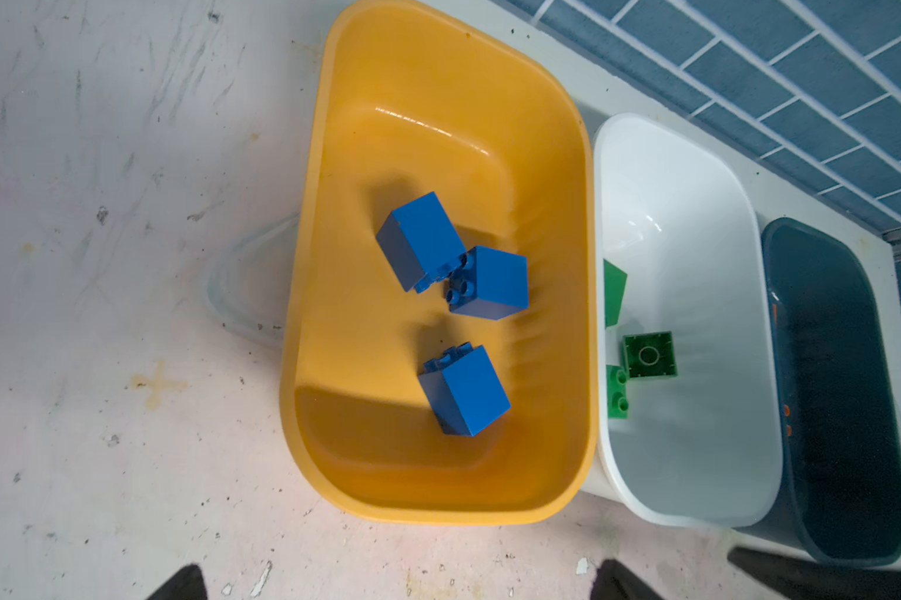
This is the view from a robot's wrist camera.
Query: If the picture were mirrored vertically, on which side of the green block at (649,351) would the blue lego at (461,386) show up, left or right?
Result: Left.
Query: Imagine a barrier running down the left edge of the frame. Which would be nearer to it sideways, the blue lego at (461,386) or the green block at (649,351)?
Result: The blue lego.
